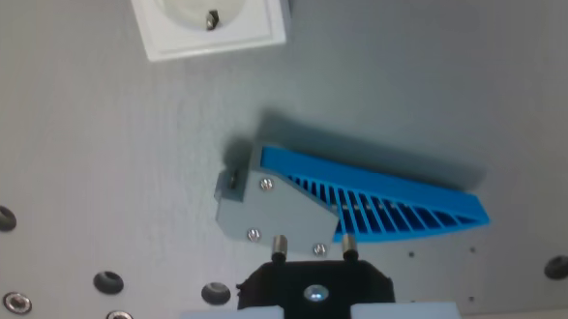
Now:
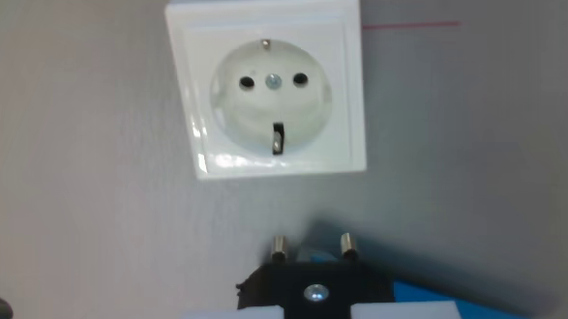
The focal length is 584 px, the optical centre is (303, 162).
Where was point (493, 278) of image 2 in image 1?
[424, 157]
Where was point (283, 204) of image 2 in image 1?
[235, 101]
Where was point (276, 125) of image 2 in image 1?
[211, 11]
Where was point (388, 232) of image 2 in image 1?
[328, 120]
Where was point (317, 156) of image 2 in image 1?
[243, 29]
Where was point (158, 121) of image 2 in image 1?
[120, 31]
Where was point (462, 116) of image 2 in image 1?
[376, 7]
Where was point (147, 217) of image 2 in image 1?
[121, 121]
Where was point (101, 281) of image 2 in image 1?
[87, 185]
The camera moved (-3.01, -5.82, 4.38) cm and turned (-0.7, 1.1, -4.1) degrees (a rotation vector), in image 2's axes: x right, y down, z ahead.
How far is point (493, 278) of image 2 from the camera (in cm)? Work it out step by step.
Match in image 1: (424, 157)
Lens distortion: small
Without the rotation = (424, 157) rotated by (0.7, -1.1, 4.1) degrees = (413, 158)
Shift in y = 158 − 278 = -120 px
Pixels from centre = 158 − 162 = -4 px
Depth = (focal length × move down − pixels from centre × move ahead) ÷ shift = (584 × (-5.82) − (-4) × 4.38) ÷ (-120) = (-3398.88 − (-17.52)) ÷ (-120) = -3381.36 ÷ (-120) = 28.2 cm
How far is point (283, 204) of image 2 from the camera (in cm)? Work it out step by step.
Match in image 1: (235, 101)
Lens distortion: small
Without the rotation = (235, 101) rotated by (0.7, -1.1, 4.1) degrees = (228, 89)
Shift in y = 89 − 204 = -115 px
Pixels from centre = 89 − 162 = -73 px
Depth = (focal length × move down − pixels from centre × move ahead) ÷ shift = (584 × (-5.82) − (-73) × 4.38) ÷ (-115) = (-3398.88 − (-319.74)) ÷ (-115) = -3079.14 ÷ (-115) = 26.8 cm
